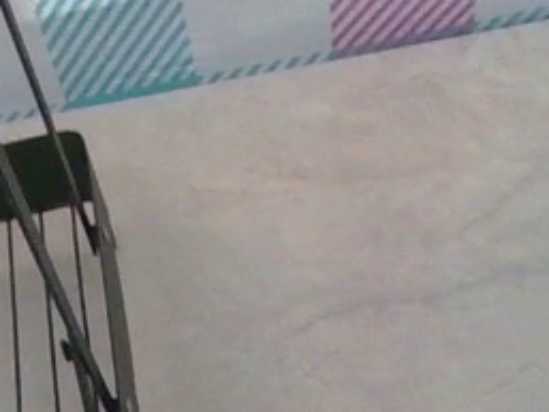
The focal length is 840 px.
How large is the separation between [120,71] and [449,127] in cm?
20.6

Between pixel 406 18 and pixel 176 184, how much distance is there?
186 millimetres

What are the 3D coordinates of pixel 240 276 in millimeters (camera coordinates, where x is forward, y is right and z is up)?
(429, -18, -36)

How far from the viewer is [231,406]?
37.7 centimetres

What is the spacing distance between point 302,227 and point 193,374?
10.3 cm

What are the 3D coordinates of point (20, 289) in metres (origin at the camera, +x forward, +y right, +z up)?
(0.436, -0.136, -0.044)

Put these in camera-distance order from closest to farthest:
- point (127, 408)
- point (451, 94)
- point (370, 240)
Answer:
1. point (127, 408)
2. point (370, 240)
3. point (451, 94)

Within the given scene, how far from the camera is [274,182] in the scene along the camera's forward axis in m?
0.473

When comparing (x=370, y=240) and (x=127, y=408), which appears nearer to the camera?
(x=127, y=408)

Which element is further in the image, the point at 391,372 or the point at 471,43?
the point at 471,43

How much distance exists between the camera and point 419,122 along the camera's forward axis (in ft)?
1.621

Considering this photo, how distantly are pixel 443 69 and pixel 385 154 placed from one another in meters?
0.078

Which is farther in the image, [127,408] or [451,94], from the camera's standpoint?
[451,94]

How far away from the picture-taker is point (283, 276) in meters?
0.427

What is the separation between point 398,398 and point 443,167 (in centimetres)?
14.4

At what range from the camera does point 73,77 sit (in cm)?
54.3

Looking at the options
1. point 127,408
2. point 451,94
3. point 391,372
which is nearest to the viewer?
point 127,408

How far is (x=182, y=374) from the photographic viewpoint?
39.1 cm

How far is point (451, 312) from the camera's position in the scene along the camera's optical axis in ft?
1.325

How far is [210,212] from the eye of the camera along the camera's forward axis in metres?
0.462

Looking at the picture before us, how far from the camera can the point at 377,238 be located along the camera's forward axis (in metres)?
0.439

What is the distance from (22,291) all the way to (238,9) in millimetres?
218

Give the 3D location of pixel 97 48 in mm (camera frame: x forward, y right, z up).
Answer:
(532, -111, 98)
